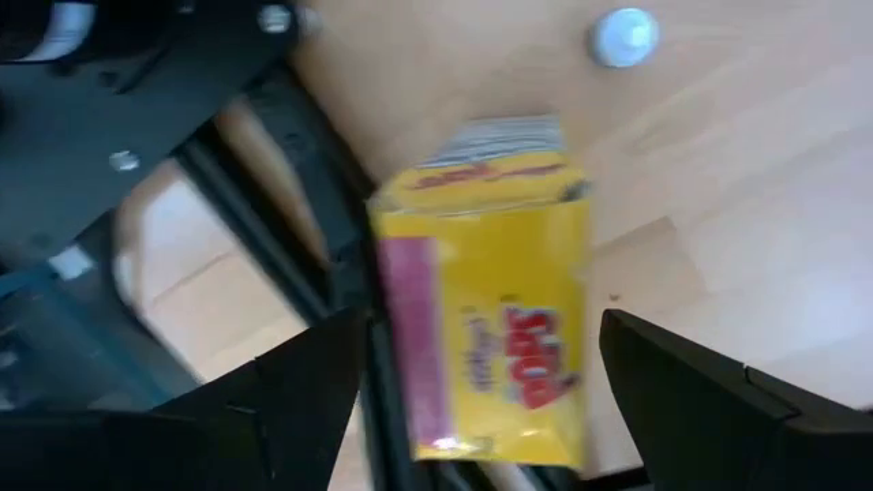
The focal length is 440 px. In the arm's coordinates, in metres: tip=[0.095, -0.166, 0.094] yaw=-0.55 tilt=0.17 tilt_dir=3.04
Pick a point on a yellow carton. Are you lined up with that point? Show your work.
Yellow carton: at (489, 321)
Where the gripper would land: (481, 327)
Gap right in the image: about 0.002 m
Gap up in the image: about 0.013 m
Image right, in the arm's axes = (cos(yaw), sin(yaw)) = (cos(-0.55), sin(-0.55)) = (0.853, -0.523)
Image up, in the arm's axes = (-sin(yaw), cos(yaw)) = (0.523, 0.853)
Move = gap right * image right + gap up * image up = 0.002 * (0.853, -0.523) + 0.013 * (0.523, 0.853) = (0.009, 0.010) m
Goal = tip + move = (0.095, -0.166) + (0.009, 0.010) = (0.104, -0.156) m
Distance to move = sqrt(0.009^2 + 0.010^2) = 0.013 m
Lined up (within 0.02 m)? 0.013 < 0.02, so yes
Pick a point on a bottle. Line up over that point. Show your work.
Bottle: at (624, 37)
Where the gripper would land: (481, 327)
Gap right in the image: about 0.039 m
Gap up in the image: about 0.067 m
Image right, in the arm's axes = (cos(yaw), sin(yaw)) = (cos(-0.55), sin(-0.55)) = (0.853, -0.523)
Image up, in the arm's axes = (-sin(yaw), cos(yaw)) = (0.523, 0.853)
Move = gap right * image right + gap up * image up = 0.039 * (0.853, -0.523) + 0.067 * (0.523, 0.853) = (0.068, 0.037) m
Goal = tip + move = (0.095, -0.166) + (0.068, 0.037) = (0.163, -0.129) m
Distance to move = sqrt(0.068^2 + 0.037^2) = 0.077 m
Lined up before the move (within 0.02 m)? 0.077 >= 0.02, so no
